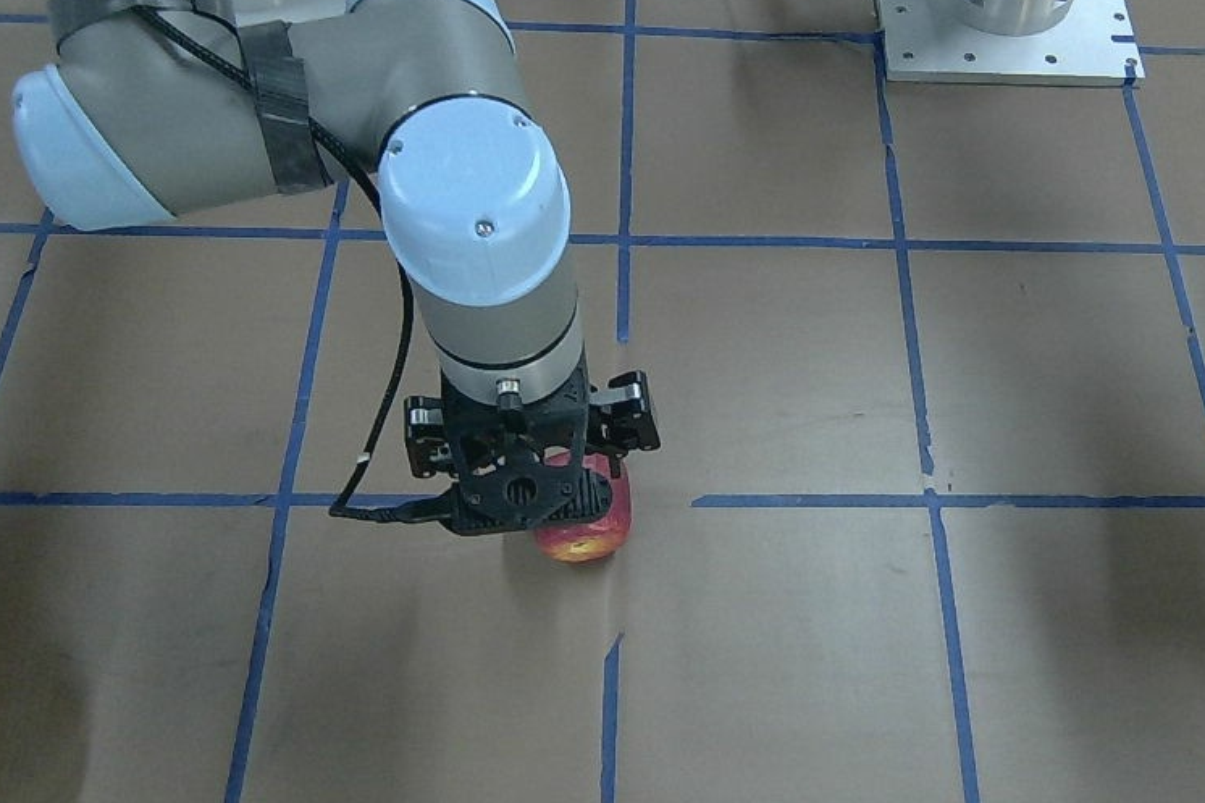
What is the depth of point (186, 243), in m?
0.948
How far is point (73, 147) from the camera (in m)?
0.490
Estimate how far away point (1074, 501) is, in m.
0.871
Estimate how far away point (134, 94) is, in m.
0.495
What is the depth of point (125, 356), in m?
0.899
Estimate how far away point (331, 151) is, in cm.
52.0
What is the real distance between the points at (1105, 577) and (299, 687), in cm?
58.5
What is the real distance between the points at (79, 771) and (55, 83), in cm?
48.6
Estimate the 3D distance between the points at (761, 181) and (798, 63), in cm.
15.0
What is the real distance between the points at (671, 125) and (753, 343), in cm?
23.8
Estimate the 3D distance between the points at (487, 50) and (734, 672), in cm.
47.4
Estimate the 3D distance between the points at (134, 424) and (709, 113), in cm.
55.1
